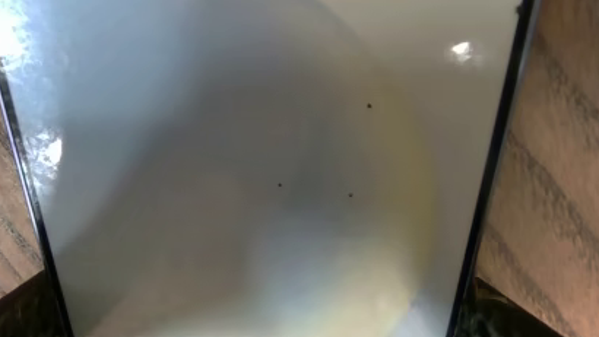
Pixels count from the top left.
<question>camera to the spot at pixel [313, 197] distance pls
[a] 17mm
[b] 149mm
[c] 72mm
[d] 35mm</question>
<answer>[c]</answer>
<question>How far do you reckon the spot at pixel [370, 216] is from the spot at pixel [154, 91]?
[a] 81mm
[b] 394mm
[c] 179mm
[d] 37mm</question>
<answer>[d]</answer>
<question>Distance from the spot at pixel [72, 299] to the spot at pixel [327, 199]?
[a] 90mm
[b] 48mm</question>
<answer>[b]</answer>
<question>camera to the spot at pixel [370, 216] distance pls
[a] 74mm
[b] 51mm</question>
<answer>[a]</answer>
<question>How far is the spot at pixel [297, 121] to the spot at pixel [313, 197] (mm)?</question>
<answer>13mm</answer>
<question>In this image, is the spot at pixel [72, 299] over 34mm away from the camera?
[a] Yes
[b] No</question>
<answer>[a]</answer>
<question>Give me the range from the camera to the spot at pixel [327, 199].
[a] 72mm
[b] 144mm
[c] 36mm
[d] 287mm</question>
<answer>[a]</answer>
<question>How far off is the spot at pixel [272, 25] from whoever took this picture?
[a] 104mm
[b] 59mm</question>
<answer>[b]</answer>
